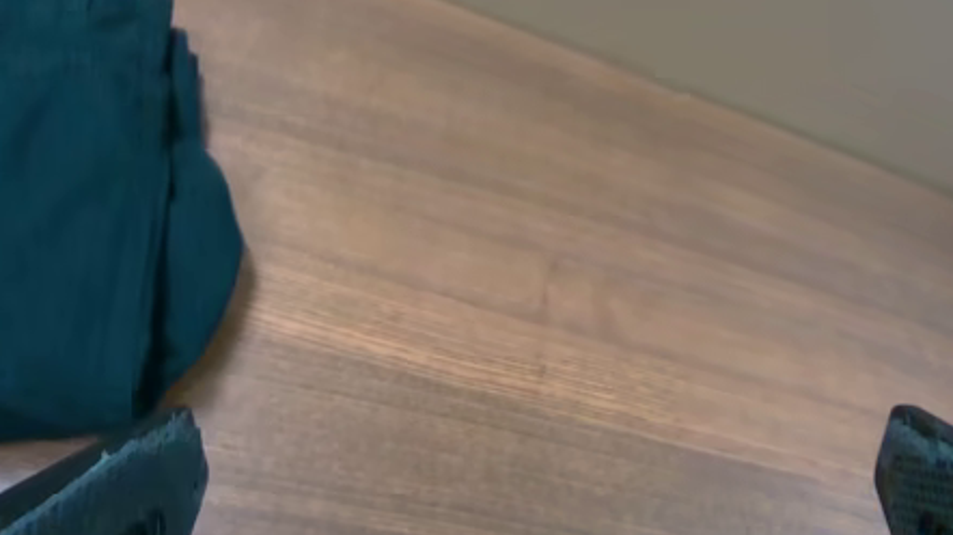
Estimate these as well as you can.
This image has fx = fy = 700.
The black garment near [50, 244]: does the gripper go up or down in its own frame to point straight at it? Down.
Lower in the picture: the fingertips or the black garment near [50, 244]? The fingertips.
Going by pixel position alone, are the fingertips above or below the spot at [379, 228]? Below.
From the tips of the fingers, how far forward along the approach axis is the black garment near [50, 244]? 13.8 centimetres.
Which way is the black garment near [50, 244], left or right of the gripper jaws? Left.
